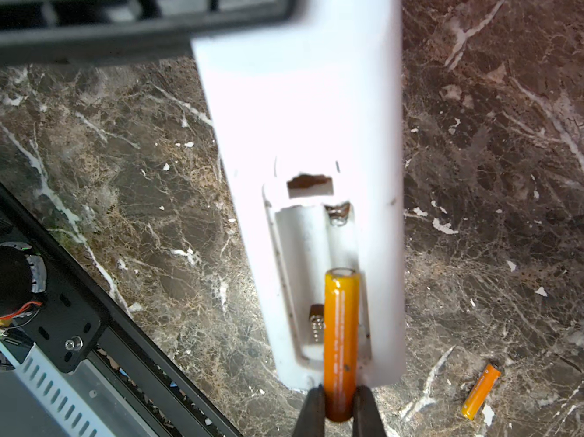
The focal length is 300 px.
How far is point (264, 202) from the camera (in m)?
0.080
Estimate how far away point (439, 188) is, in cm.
24.0
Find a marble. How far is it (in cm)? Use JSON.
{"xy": [582, 87], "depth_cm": 22.2}
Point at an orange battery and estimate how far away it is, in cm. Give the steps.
Pixel: (340, 278)
Edge pixels: (337, 421), (343, 268)
Size in pixels = sqrt((343 - 337)^2 + (421 - 268)^2) = 153 px
True size: about 4.3 cm
Distance from the camera = focal length * true size / size in pixels = 300 * 4.3 / 153 = 8.4 cm
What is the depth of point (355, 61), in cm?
6.5
